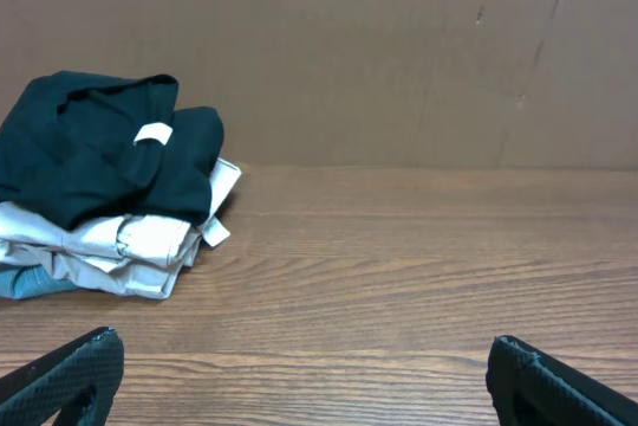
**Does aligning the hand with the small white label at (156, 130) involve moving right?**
no

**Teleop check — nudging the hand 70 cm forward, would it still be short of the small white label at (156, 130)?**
no

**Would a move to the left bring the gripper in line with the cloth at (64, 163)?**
yes

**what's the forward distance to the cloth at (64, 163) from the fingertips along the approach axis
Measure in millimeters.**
214 mm

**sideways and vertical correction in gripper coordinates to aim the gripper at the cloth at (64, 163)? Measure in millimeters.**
left 191 mm; down 23 mm

